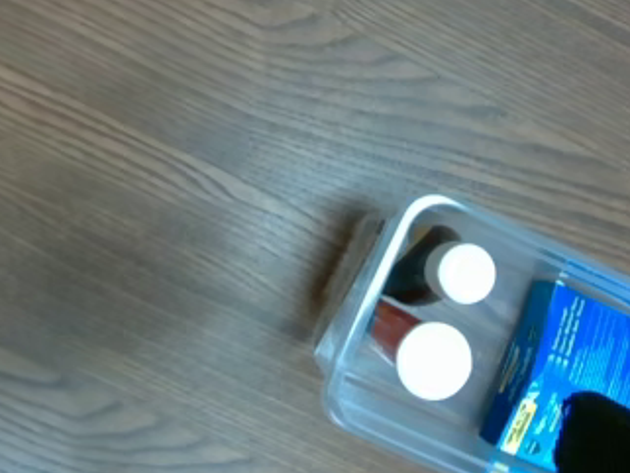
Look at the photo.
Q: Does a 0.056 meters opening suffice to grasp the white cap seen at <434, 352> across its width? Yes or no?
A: yes
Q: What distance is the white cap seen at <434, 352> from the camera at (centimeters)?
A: 28.3 centimeters
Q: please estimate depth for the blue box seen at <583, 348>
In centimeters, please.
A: 40.1 centimeters
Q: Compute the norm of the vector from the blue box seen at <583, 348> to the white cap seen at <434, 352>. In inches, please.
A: 7.0 inches
